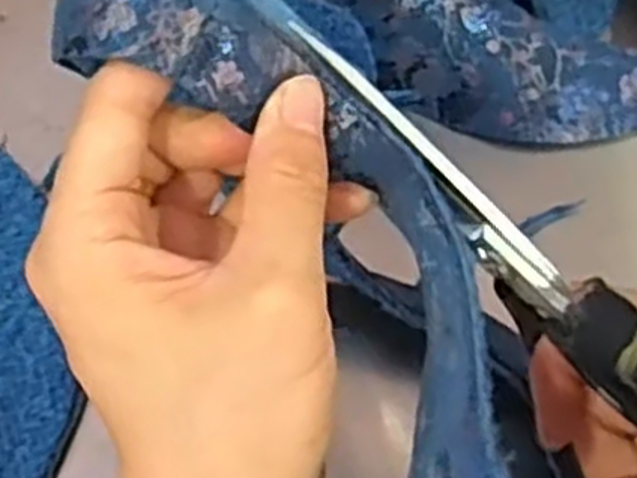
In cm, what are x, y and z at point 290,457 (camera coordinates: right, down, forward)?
(-0.6, 4.6, 21.8)

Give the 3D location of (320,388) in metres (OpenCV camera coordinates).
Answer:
(0.000, 0.032, 0.219)

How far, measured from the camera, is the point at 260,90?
240 millimetres

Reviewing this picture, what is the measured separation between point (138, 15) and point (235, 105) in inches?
1.17

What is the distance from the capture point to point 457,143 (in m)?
0.411

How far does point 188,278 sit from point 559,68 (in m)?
0.224

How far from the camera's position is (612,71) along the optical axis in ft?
1.317

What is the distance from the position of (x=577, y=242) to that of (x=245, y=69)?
0.616ft

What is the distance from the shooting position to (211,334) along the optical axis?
0.216 metres

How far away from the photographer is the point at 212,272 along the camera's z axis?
0.223 m

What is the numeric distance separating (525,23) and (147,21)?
0.673 feet

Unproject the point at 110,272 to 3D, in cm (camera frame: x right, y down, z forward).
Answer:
(-4.6, 0.7, 22.3)

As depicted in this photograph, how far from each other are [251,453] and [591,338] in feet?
0.273

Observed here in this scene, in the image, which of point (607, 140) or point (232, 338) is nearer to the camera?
point (232, 338)

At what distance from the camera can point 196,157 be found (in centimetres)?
25.0

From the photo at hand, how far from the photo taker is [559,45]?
0.397 m

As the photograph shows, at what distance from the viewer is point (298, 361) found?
21.5 centimetres

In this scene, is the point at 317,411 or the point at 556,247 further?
the point at 556,247

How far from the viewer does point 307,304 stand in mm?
220

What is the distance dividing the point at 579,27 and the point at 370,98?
192 mm
